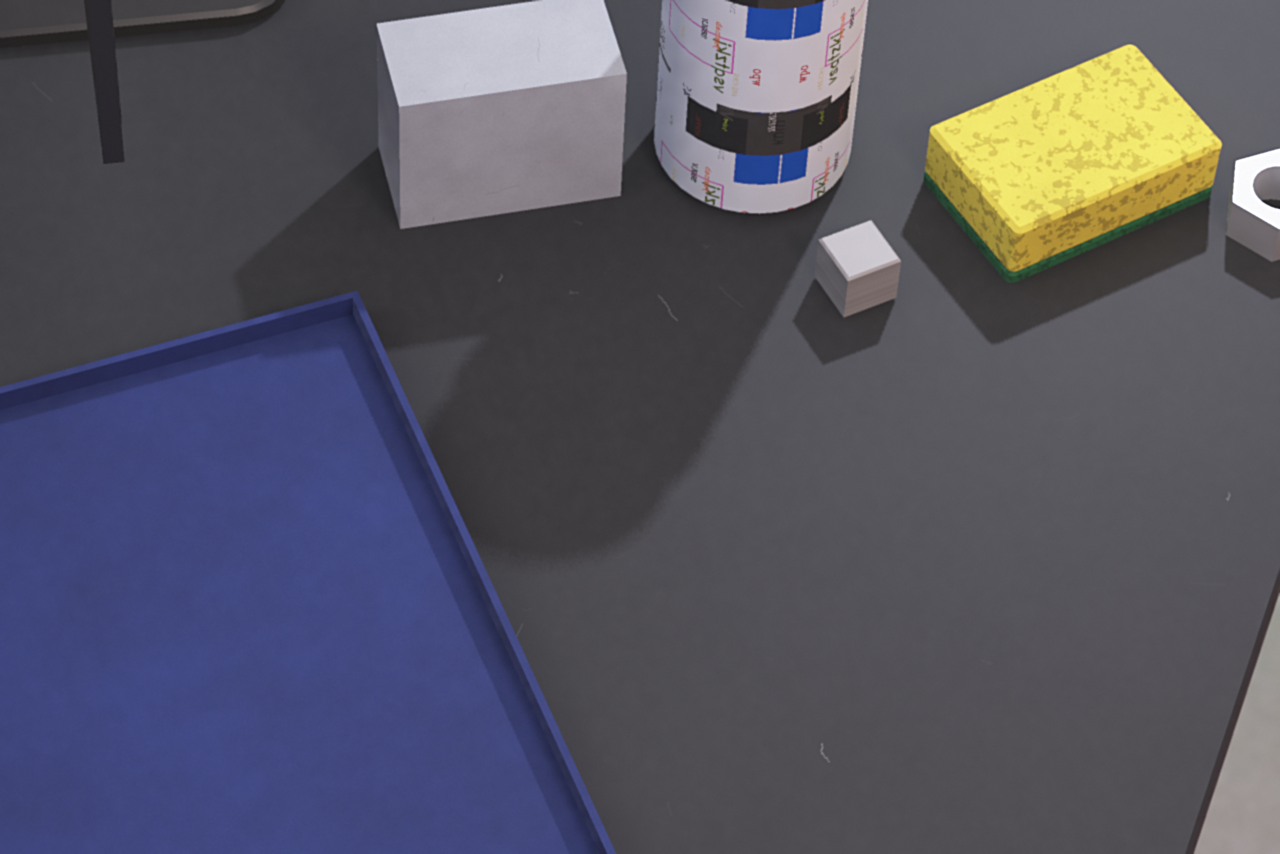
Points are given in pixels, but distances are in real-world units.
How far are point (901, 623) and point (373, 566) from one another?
19.9 cm

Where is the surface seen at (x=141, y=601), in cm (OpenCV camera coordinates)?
(-18.5, 6.5, 153.7)

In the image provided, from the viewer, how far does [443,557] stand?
5.101 ft

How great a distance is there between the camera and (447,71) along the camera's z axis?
63.70 inches

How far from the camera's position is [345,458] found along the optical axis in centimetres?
158.3

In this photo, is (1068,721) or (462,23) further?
(462,23)

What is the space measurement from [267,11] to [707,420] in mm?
278

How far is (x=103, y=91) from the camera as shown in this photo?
1525 millimetres

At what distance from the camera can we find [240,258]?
5.407 ft

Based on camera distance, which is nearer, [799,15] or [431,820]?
[431,820]

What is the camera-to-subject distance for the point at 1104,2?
1.756 metres

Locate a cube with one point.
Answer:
[857,268]

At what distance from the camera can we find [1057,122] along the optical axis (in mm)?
1667

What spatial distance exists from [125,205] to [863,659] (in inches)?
14.24

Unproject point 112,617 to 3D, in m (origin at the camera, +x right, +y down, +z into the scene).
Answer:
(-0.195, 0.071, 1.532)

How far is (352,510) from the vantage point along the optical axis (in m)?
1.567

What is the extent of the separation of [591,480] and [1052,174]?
0.229 metres
